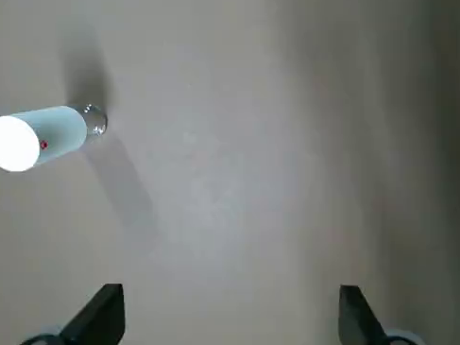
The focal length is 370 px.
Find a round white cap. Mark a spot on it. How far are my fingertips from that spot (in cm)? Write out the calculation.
Where the fingertips would meet: pixel (234, 290), depth: about 15.6 cm
Round white cap: pixel (11, 145), depth: about 37.4 cm
Forward = object depth - fingertip depth = 37.4 - 15.6 = 21.8 cm
Right of the fingertips: about -24.1 cm
Down from the fingertips: about -7.8 cm
Total distance = sqrt(forward^2 + right^2 + down^2) = sqrt(21.8^2 + (-24.1)^2 + (-7.8)^2) = 33.4 cm
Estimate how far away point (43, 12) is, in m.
0.506
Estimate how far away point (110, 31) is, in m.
0.512
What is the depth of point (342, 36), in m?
0.513
